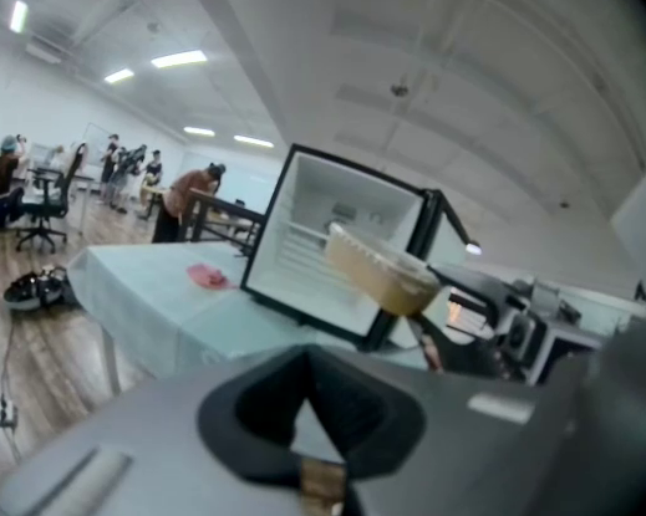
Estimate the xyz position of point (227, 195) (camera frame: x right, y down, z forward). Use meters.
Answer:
(-2.597, -1.711, 4.554)

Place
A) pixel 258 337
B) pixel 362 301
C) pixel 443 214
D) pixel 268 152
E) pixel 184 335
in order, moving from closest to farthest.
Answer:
pixel 184 335, pixel 258 337, pixel 443 214, pixel 362 301, pixel 268 152

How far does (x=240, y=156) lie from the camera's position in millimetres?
4460

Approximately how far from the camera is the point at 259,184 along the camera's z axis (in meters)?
4.53

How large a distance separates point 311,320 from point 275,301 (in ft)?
0.38

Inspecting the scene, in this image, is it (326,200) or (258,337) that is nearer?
(258,337)

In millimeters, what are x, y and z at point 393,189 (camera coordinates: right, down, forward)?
(193, -182, 475)

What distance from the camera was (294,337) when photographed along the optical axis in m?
0.44

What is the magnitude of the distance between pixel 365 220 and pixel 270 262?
37.2 cm

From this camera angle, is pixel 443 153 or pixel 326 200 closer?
pixel 326 200

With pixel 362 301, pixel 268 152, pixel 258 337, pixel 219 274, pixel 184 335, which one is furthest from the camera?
pixel 268 152

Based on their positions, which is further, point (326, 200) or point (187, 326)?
point (326, 200)

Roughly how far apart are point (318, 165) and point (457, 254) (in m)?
0.57

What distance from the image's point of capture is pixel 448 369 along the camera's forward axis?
12.9cm

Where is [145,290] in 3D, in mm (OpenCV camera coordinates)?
(-404, 79, 318)

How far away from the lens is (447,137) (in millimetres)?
2411

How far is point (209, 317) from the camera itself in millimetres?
362

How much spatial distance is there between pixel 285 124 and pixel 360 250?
2.47 meters

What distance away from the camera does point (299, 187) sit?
59.0 cm

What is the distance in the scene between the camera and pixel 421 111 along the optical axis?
2.10 metres

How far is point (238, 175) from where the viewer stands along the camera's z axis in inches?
177.56

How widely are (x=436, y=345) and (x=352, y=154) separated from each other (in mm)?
3950

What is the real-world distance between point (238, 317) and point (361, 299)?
415mm
